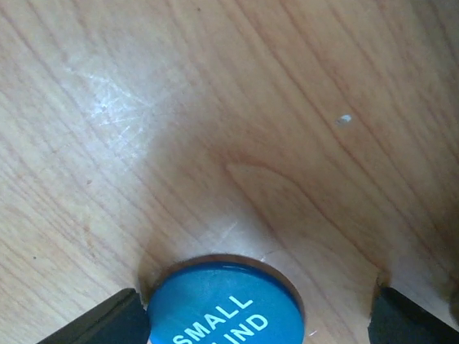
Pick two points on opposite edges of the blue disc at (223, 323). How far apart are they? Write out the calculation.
Actual span ≈ 4.6 cm
Opposite edges: (151, 323), (303, 323)
Span in pixels = 303 - 151 = 152 px
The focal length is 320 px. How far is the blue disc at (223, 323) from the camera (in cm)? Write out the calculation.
Distance from the camera = focal length × actual span / span in pixels = 320 × 4.6 / 152 = 9.7 cm
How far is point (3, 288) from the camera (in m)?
0.099
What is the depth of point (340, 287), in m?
0.093
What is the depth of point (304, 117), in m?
0.074
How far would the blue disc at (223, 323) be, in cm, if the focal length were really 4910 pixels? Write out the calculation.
Distance from the camera = focal length × actual span / span in pixels = 4910 × 4.6 / 152 = 148.6 cm
